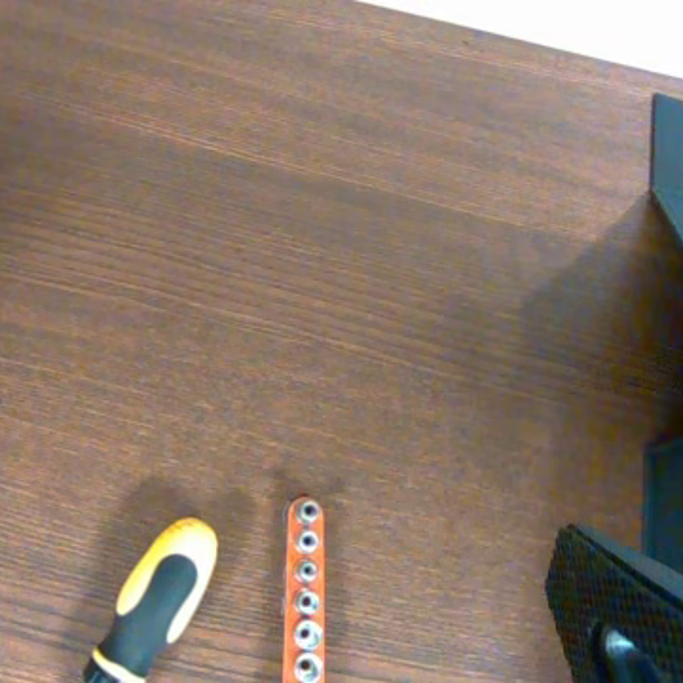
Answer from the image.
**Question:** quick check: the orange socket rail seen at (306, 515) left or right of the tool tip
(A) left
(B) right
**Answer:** (B)

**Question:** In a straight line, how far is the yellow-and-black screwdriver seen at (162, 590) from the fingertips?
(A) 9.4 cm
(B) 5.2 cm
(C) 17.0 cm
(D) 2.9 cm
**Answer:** (C)

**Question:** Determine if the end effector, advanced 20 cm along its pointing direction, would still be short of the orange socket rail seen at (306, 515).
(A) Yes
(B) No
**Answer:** (B)

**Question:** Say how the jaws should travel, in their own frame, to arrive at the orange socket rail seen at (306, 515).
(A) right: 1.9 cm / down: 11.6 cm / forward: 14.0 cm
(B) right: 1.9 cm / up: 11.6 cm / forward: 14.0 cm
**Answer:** (A)

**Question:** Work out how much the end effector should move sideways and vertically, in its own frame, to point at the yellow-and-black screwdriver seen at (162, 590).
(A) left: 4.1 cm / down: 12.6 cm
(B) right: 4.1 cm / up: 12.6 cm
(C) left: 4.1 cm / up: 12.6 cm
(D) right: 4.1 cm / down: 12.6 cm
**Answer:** (A)

